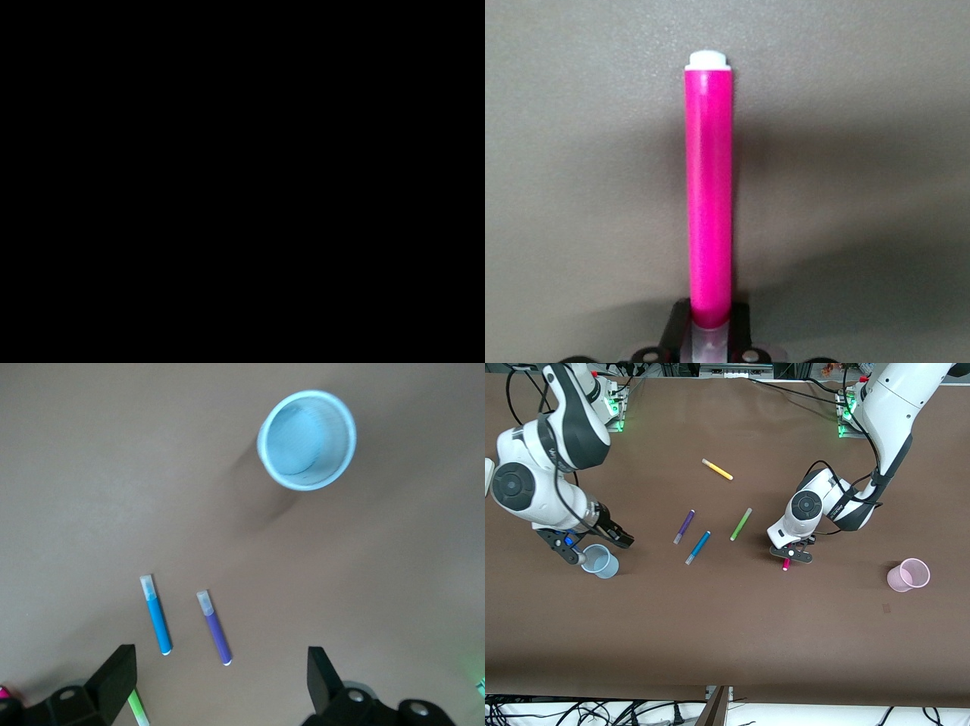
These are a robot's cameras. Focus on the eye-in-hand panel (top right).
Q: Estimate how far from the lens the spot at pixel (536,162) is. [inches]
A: 5.8 inches
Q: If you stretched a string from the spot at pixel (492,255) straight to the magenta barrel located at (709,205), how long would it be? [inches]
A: 3.7 inches
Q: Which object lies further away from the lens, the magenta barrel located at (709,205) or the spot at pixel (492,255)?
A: the spot at pixel (492,255)
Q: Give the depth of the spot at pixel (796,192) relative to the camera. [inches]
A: 5.6 inches
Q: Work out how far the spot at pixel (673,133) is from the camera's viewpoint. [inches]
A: 5.6 inches
